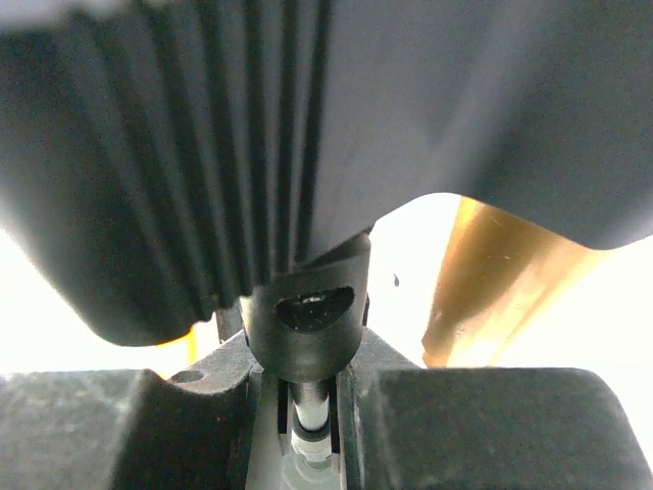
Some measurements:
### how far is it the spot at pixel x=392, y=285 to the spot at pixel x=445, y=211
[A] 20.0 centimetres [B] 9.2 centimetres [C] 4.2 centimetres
[B]

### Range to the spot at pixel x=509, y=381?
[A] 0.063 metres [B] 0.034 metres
[B]

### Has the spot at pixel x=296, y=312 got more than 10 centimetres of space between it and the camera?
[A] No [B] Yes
[A]

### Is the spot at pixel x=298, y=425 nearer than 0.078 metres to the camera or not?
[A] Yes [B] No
[B]

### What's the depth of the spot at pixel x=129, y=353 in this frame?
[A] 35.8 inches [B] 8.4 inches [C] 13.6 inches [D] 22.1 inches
[C]

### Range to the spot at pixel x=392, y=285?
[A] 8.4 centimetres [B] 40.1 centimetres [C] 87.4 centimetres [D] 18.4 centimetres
[B]

